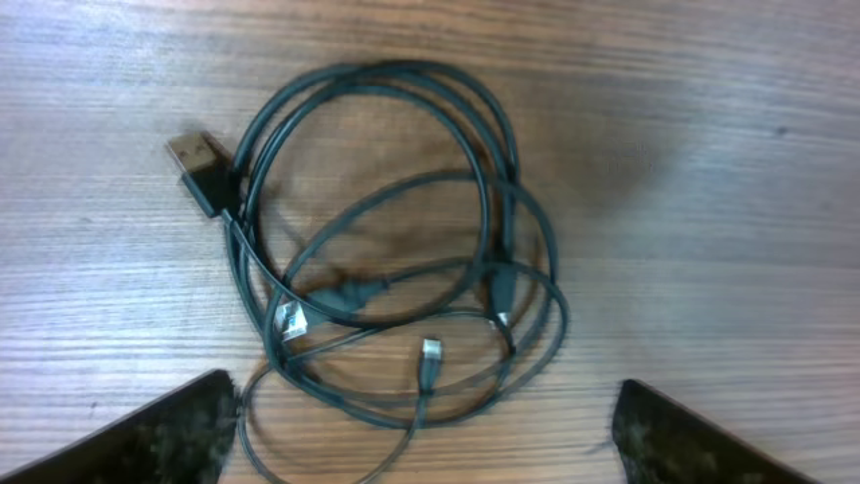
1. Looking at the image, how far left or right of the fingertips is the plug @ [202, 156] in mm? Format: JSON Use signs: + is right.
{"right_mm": -81}
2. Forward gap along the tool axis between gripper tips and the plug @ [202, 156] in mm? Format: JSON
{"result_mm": 81}
